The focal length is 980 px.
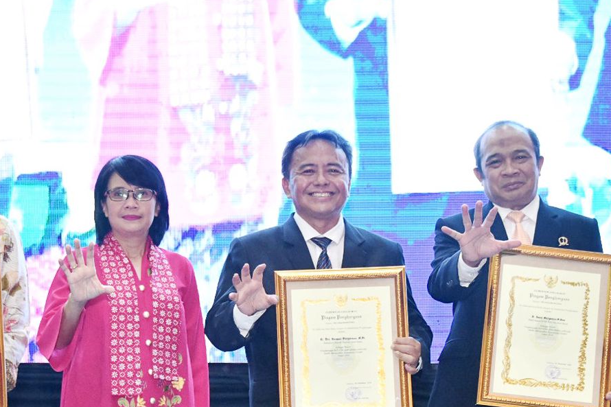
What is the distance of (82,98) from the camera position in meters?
4.46

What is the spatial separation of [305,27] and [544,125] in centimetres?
118

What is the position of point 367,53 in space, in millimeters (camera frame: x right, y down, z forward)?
(284, -686, 4491)

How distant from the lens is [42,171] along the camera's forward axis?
441 cm

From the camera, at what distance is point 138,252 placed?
111 inches

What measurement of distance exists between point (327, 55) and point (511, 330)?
213cm

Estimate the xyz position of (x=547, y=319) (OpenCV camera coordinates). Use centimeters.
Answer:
(67, 32, 267)

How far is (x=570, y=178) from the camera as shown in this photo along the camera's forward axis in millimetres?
4450

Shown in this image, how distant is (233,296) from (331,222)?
37 cm

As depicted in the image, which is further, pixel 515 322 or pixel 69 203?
pixel 69 203

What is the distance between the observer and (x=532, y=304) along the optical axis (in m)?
2.68

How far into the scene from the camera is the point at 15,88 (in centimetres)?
441

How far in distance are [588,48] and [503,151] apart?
6.30ft

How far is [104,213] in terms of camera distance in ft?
9.29

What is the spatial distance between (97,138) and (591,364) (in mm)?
2606

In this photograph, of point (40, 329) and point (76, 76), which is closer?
point (40, 329)

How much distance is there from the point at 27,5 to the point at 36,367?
168cm

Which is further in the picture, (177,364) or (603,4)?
(603,4)

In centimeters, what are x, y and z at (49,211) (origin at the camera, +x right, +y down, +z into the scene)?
(-115, 4, 440)

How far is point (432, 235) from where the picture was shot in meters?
4.54

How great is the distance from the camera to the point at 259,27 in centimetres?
445
